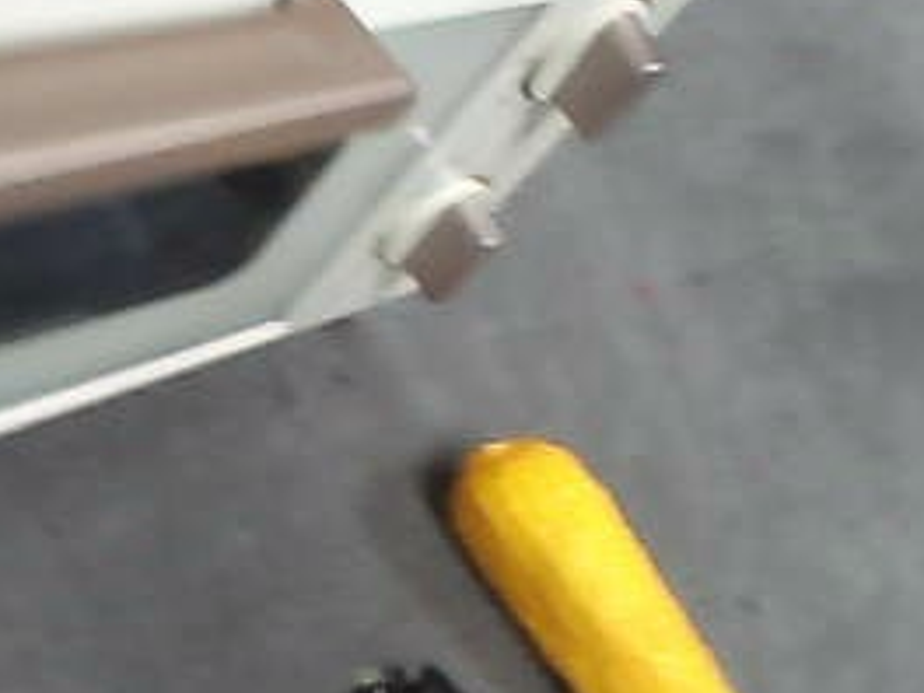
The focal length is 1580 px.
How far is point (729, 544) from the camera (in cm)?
56.6
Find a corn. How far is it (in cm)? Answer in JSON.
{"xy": [607, 635], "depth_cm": 47.2}
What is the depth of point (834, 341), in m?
0.665
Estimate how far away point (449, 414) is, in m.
0.531
